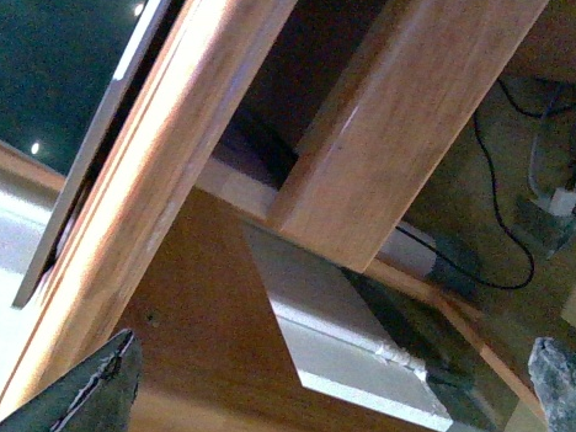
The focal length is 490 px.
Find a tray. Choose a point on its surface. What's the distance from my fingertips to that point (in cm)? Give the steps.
Where the fingertips would meet: at (334, 353), depth ≈ 10.2 cm
Tray: at (427, 95), depth ≈ 17.6 cm
Ahead = object depth − fingertip depth = 17.6 − 10.2 = 7.4 cm
Right of the fingertips ≈ 4.0 cm
Down from the fingertips ≈ -7.7 cm
Straight-line distance = √(ahead² + right² + down²) = √(7.4² + 4.0² + (-7.7)²) = 11.4 cm
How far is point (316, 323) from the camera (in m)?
0.763
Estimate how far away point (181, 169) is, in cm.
16.5
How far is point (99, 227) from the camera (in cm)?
16.9
